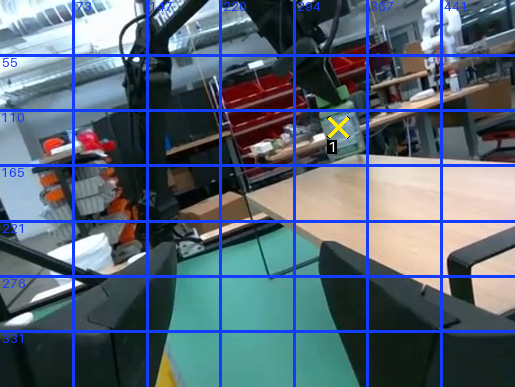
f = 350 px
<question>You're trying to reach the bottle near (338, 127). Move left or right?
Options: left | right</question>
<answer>right</answer>
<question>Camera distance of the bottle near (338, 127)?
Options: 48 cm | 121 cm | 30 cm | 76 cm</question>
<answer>48 cm</answer>
